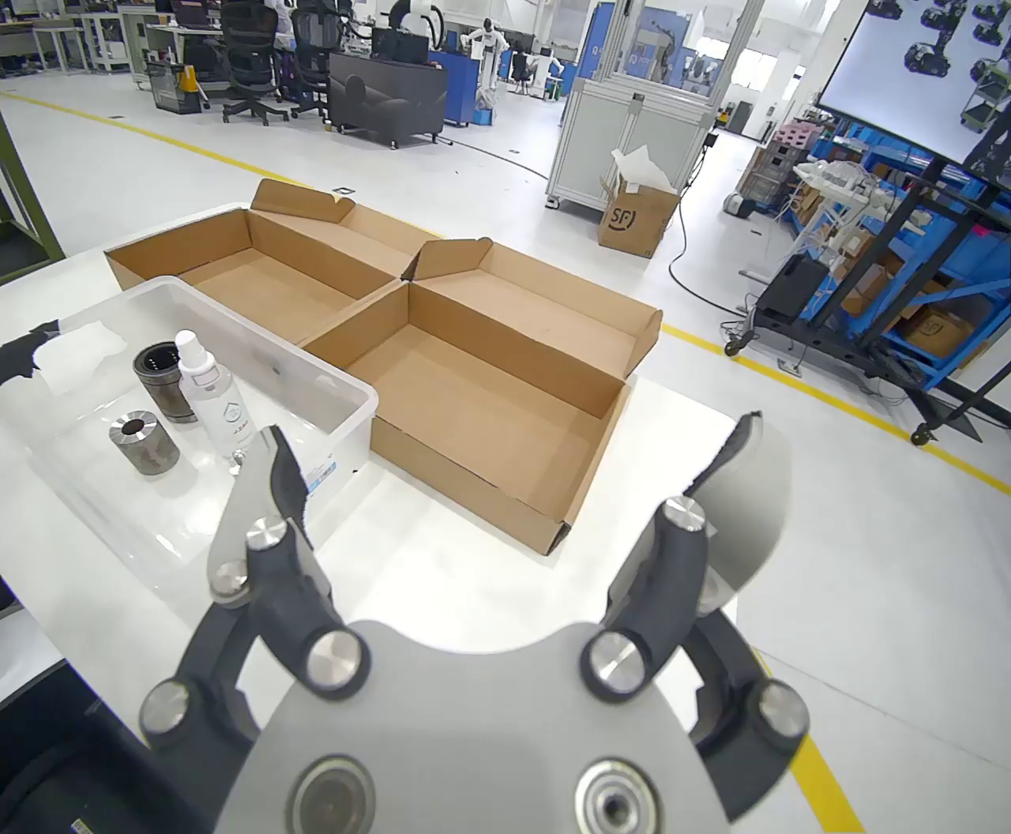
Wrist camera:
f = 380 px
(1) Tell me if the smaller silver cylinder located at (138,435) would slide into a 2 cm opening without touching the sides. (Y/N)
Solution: N.
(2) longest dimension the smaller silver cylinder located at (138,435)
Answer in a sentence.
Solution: It measures roughly 6.2 cm.
